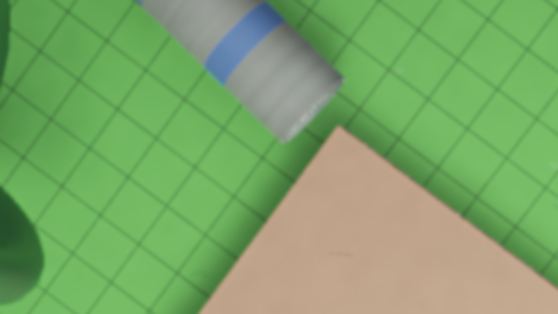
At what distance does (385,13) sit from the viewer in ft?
0.818

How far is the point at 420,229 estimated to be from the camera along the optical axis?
24.0 cm

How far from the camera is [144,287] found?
25.7cm

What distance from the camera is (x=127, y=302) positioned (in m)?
0.258
